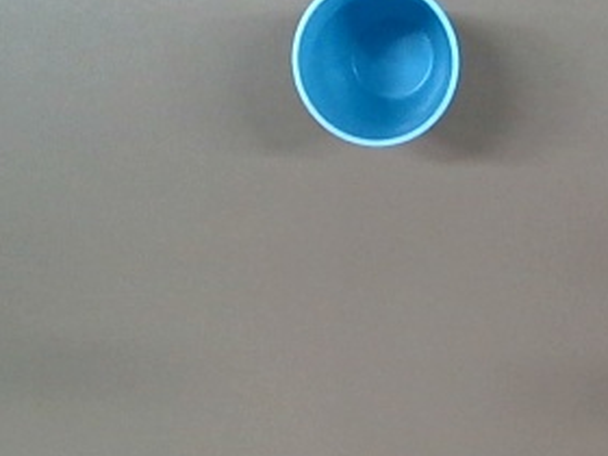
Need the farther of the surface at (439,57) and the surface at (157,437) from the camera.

surface at (157,437)

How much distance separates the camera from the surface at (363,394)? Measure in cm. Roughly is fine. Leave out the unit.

55

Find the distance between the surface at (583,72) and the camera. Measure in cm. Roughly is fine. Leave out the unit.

48

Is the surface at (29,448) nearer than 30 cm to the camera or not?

no

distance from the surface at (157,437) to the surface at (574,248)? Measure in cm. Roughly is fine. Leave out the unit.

31

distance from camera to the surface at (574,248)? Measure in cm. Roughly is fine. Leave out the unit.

51

